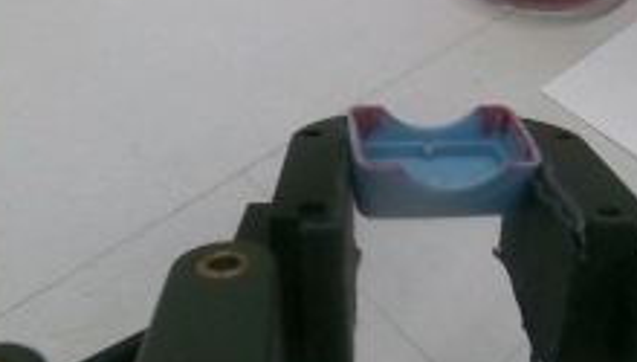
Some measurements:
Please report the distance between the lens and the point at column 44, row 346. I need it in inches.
Around 6.2 in.
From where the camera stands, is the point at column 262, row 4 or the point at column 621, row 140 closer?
The point at column 621, row 140.
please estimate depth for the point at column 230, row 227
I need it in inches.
Around 7.0 in.
